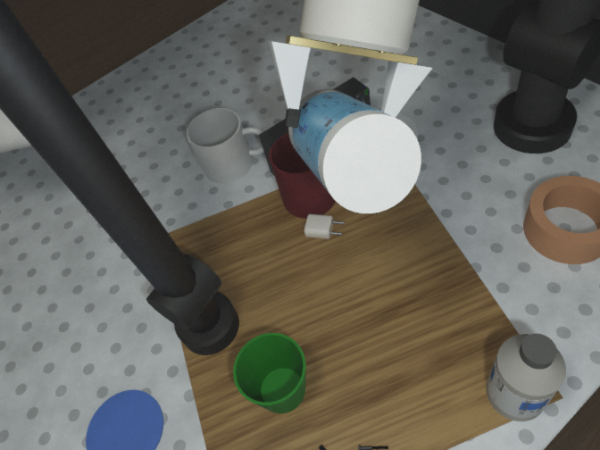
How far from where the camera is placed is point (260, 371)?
0.626 m

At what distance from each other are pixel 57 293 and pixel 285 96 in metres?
0.550

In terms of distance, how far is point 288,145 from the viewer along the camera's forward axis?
2.482ft

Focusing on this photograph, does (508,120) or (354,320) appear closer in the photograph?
(354,320)

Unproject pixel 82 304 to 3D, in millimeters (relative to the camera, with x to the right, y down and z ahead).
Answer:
(-317, 117, 755)

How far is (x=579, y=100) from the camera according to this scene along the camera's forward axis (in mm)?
823

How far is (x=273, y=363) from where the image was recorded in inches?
24.95

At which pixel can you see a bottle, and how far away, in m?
(356, 151), 0.334 m

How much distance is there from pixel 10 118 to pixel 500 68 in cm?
78.3

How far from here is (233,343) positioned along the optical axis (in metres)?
0.677

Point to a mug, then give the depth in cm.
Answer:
[226, 154], 79.8 cm

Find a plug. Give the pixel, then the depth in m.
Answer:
[320,226], 0.736 m

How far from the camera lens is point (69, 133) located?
1.290 feet

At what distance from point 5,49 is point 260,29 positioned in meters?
0.810

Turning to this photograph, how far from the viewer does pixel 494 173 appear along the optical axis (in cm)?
76.8

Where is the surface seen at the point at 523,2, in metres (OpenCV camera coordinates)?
(0.364, -0.362, 0.848)

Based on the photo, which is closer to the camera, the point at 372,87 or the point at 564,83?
the point at 564,83

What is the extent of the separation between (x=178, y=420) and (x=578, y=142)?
68.3 cm

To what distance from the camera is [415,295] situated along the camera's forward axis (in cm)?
67.3
